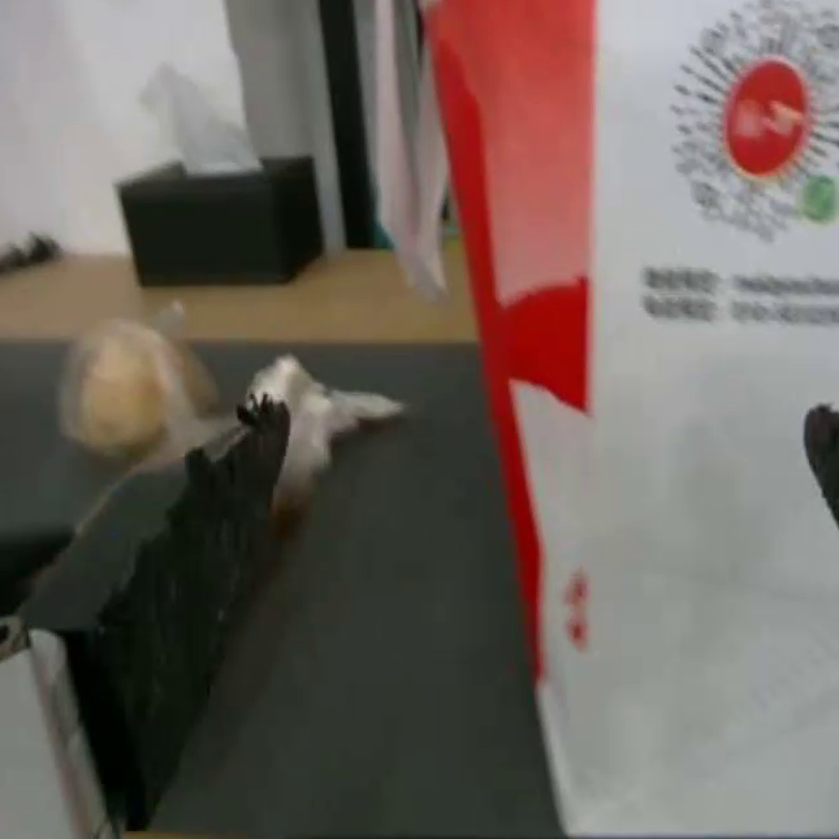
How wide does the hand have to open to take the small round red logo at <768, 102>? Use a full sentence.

The breadth of the small round red logo at <768, 102> is about 0.020 metres.

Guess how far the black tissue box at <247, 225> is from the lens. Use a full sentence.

The distance between the lens and the black tissue box at <247, 225> is 0.741 metres.

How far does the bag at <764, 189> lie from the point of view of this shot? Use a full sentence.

In this image, the depth of the bag at <764, 189> is roughly 0.161 metres.

